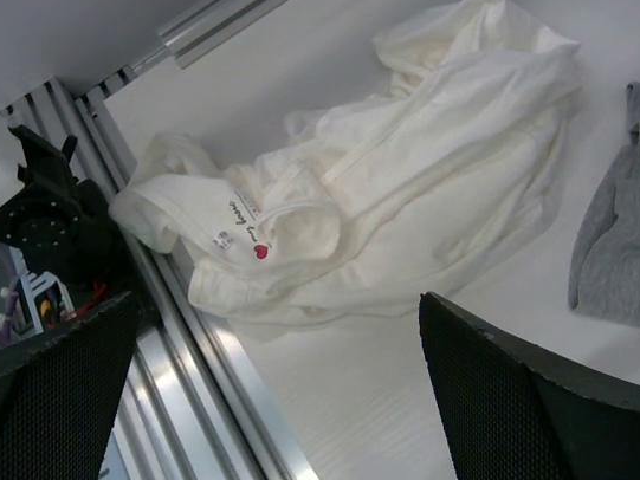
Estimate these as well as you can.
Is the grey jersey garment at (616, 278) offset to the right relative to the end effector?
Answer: Yes
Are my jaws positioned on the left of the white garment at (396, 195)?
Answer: Yes
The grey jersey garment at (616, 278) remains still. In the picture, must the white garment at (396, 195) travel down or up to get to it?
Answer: Down
